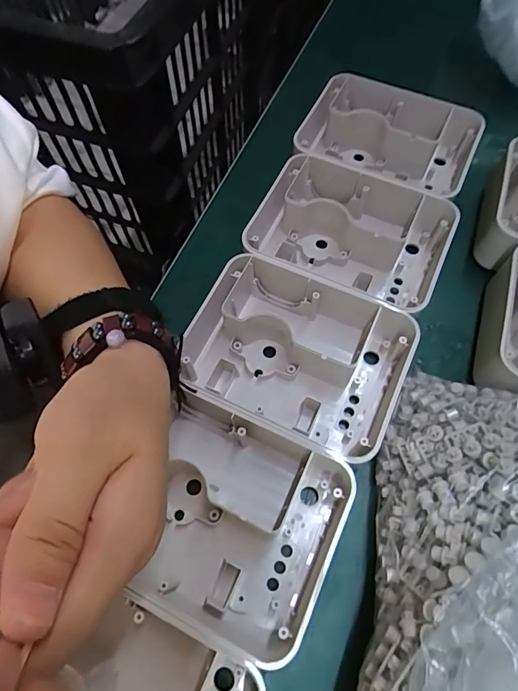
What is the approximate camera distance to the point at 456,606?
0.533 feet

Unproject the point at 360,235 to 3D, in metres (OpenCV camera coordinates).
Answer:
(0.069, -0.075, 0.287)

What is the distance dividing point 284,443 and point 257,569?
0.07 meters

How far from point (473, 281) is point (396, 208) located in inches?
3.10

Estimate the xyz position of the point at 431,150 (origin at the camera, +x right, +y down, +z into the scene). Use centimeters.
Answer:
(13.4, -15.1, 32.6)

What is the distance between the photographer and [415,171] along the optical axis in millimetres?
342

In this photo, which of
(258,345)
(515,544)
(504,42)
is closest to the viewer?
(515,544)

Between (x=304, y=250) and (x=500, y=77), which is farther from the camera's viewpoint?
(x=500, y=77)

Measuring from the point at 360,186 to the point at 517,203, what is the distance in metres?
0.12

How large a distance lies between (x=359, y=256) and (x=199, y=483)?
0.630 ft

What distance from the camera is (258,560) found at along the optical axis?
23.4 centimetres

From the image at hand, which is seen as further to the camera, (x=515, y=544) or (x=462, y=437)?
(x=462, y=437)

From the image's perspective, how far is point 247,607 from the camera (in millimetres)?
223

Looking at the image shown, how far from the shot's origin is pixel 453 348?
0.950ft

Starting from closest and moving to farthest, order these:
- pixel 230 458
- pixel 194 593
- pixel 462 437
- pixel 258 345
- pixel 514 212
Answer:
pixel 462 437, pixel 194 593, pixel 230 458, pixel 258 345, pixel 514 212

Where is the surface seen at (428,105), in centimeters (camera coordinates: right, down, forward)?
(13.8, -19.5, 34.2)

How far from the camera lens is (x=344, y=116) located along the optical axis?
0.34 m

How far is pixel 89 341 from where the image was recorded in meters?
0.19

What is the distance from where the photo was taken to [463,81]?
41.1cm

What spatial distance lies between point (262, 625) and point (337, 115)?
1.164 ft

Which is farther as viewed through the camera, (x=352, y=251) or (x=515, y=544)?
(x=352, y=251)

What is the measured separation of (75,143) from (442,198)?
337 mm

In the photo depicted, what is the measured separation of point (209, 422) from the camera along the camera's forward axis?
264 millimetres
